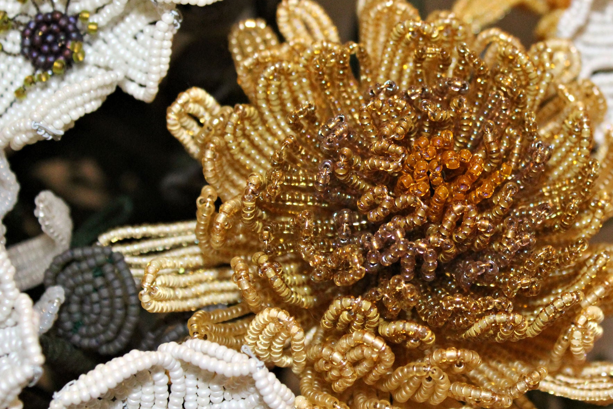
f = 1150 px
Q: What's the depth to the purple beaded flower center at (49, 39)? Tell me briefly.
A: 220 millimeters.
Q: To grasp the purple beaded flower center at (49, 39), what opening width is needed? Tell me briefly.
A: Roughly 12 millimeters.
